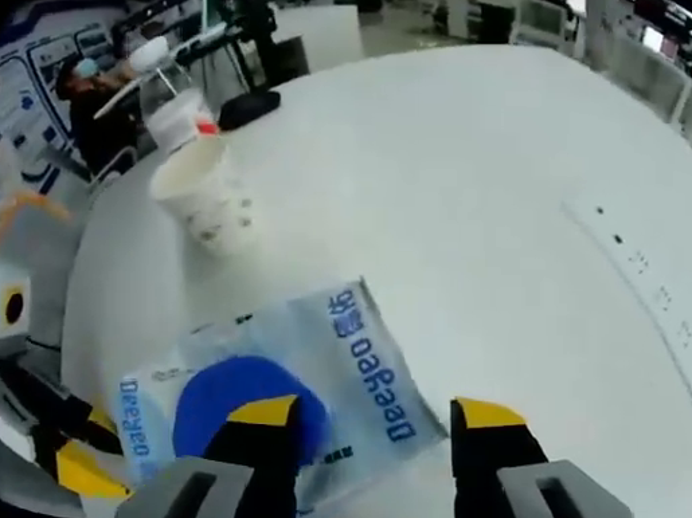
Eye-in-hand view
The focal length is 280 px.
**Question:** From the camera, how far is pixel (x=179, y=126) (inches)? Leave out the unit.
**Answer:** 7.2

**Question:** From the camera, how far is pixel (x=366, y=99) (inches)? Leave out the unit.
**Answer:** 13.3

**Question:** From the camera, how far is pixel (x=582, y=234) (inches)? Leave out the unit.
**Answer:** 6.9

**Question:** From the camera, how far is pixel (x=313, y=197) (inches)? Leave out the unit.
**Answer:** 9.5

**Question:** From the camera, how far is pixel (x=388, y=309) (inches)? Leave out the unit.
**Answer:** 6.9

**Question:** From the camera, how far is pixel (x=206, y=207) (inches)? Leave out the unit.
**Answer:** 6.7

